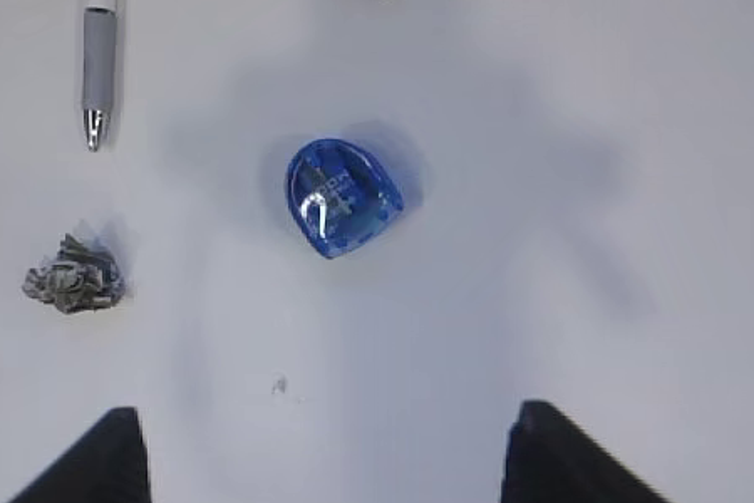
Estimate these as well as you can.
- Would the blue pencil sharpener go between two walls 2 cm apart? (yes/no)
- no
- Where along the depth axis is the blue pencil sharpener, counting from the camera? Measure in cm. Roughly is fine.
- roughly 29 cm
